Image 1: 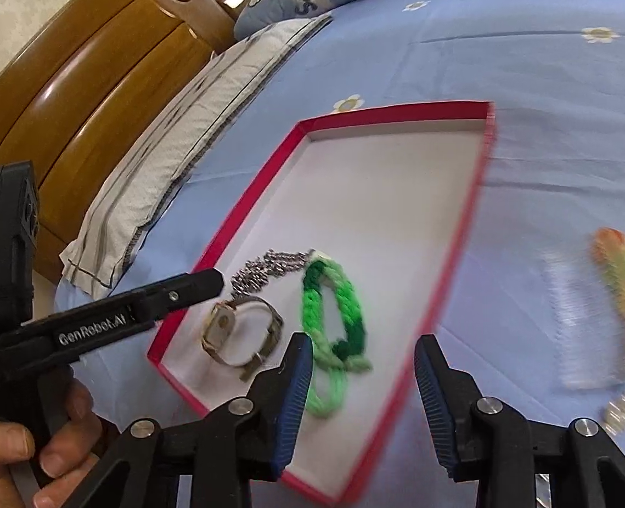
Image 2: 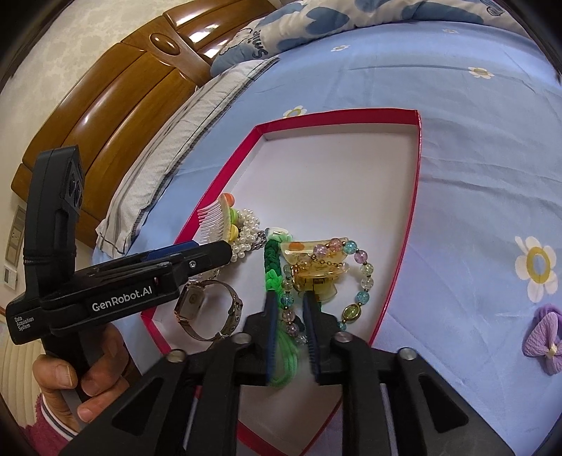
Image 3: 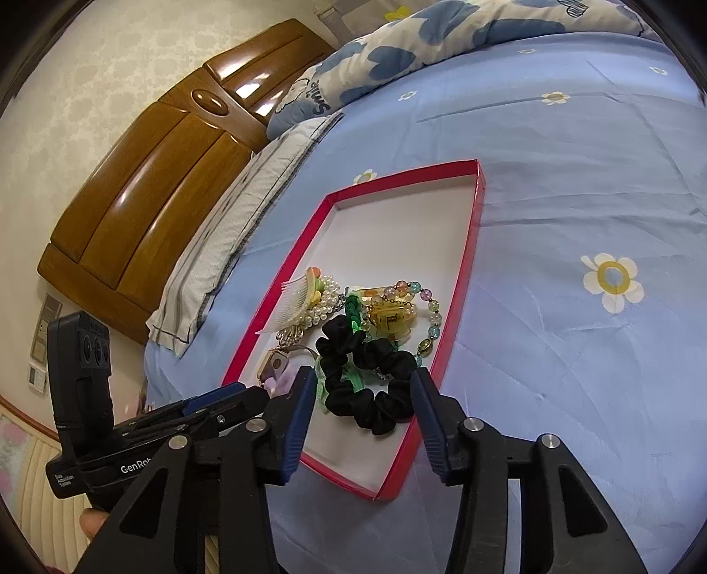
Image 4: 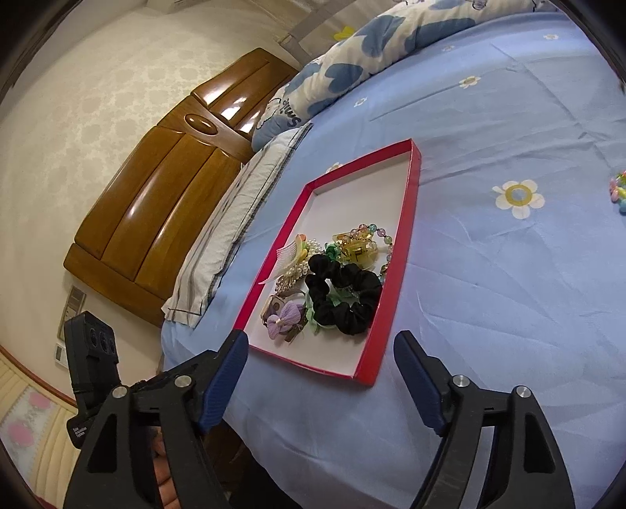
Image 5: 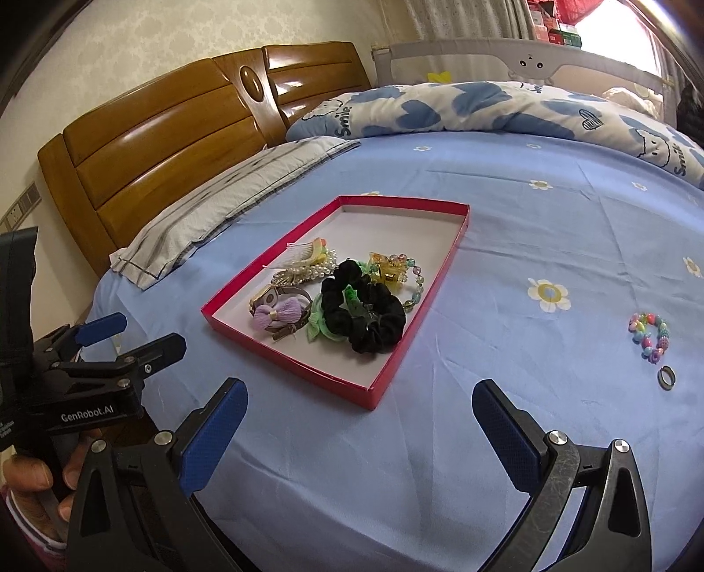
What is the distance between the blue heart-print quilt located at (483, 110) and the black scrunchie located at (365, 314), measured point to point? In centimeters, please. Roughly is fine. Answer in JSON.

{"value_cm": 84}

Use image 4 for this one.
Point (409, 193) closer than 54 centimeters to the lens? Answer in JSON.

{"value": true}

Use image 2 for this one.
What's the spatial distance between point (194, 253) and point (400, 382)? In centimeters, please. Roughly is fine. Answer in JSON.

{"value_cm": 14}

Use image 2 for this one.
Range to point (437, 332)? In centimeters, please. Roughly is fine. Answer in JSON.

{"value_cm": 9}

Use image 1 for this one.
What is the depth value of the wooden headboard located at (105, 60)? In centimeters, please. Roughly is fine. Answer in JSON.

{"value_cm": 69}

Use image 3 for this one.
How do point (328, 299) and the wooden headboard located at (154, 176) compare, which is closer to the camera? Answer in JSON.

{"value": "point (328, 299)"}

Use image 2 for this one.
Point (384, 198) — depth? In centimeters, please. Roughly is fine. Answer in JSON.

{"value_cm": 15}

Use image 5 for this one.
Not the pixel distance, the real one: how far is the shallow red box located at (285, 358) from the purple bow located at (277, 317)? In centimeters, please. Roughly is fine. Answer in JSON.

{"value_cm": 6}

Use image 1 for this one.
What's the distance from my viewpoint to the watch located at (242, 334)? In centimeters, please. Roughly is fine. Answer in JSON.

{"value_cm": 25}

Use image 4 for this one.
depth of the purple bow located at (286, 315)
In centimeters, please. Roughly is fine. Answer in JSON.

{"value_cm": 25}

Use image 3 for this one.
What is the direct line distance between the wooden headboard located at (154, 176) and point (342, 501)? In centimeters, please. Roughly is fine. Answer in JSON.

{"value_cm": 102}

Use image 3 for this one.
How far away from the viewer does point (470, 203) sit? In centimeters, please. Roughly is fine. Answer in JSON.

{"value_cm": 23}

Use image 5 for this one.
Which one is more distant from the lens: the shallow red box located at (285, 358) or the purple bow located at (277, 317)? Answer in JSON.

{"value": "purple bow"}

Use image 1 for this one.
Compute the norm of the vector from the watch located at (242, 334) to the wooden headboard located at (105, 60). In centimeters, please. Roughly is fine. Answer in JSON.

{"value_cm": 91}

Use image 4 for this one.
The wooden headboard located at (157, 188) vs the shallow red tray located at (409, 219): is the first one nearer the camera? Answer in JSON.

{"value": false}

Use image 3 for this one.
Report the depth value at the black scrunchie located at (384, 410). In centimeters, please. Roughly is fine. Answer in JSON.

{"value_cm": 15}

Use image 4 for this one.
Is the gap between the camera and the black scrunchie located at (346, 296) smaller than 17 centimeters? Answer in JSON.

{"value": false}

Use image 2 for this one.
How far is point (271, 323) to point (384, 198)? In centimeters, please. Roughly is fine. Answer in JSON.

{"value_cm": 12}

